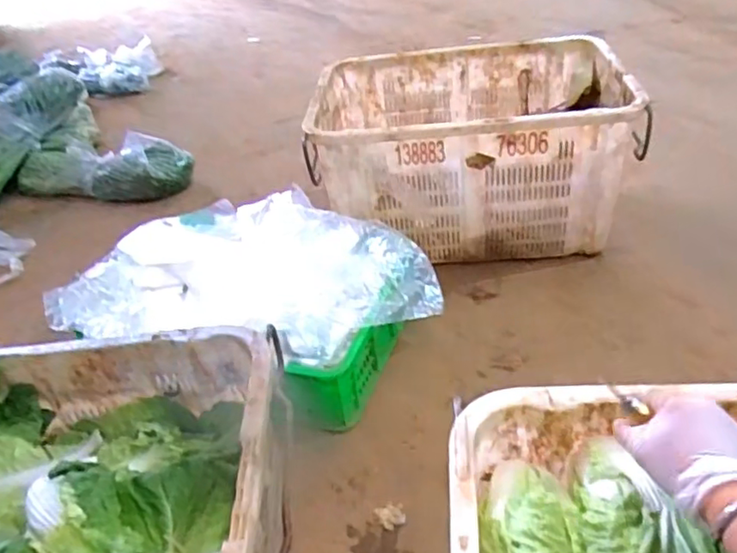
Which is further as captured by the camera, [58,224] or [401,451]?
[58,224]

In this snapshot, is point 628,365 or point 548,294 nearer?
point 628,365

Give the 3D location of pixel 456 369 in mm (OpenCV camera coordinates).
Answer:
(163, 172, 1118)

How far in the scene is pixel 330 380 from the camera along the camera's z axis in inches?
39.27

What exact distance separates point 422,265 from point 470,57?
0.647 m

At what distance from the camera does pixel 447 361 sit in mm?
1126

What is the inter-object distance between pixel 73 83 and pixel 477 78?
1443mm

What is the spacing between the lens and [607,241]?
1.343 meters

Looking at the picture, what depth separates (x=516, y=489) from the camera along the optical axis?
0.558 meters

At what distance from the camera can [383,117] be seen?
162.4 centimetres

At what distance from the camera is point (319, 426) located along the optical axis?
1031 mm

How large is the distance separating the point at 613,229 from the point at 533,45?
512mm

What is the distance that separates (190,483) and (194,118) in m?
1.915

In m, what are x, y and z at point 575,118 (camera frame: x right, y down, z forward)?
(0.391, -0.298, 1.146)

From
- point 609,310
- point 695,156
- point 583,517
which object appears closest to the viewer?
point 583,517

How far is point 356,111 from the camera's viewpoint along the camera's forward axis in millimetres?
1630

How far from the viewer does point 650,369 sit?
1.063 metres

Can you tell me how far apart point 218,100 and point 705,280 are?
1.877 m

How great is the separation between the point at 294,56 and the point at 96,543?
7.470 feet

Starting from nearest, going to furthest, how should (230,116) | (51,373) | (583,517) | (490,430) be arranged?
(583,517) → (490,430) → (51,373) → (230,116)

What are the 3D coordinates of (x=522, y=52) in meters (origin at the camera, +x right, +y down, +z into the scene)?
(0.384, -0.557, 1.506)

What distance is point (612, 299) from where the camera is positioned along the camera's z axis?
1.177m
